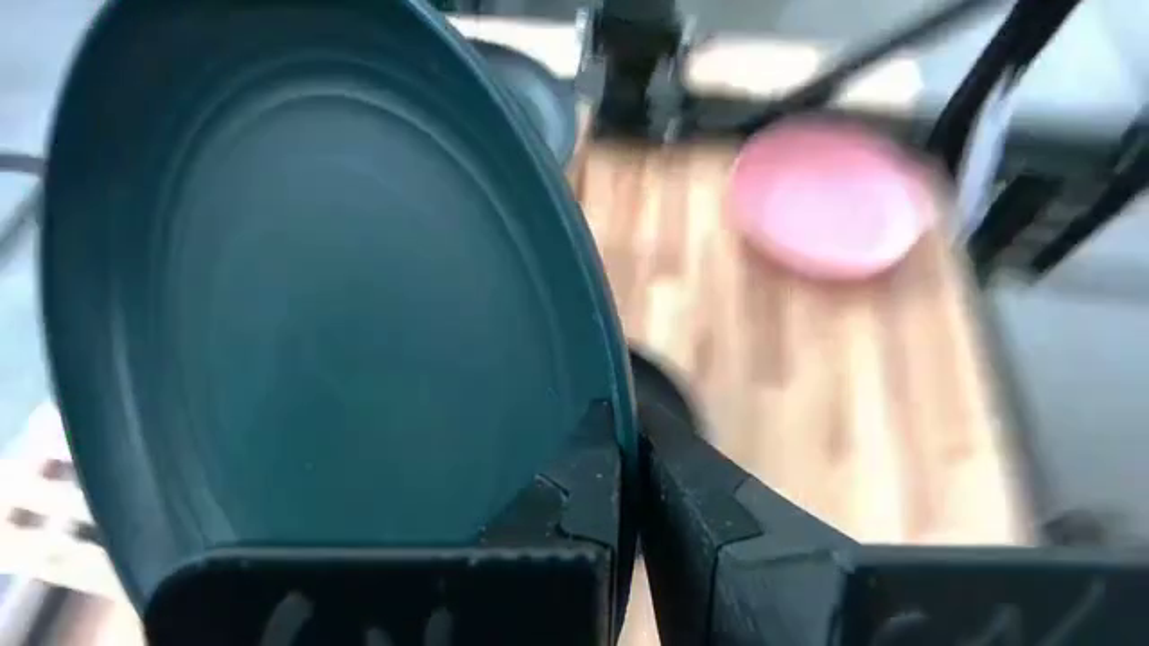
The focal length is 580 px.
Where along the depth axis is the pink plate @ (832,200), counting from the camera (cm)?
63.8 cm
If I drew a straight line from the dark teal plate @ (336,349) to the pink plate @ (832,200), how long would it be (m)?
0.614 m
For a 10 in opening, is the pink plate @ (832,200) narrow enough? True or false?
true
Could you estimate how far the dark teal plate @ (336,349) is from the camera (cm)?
14.8 cm
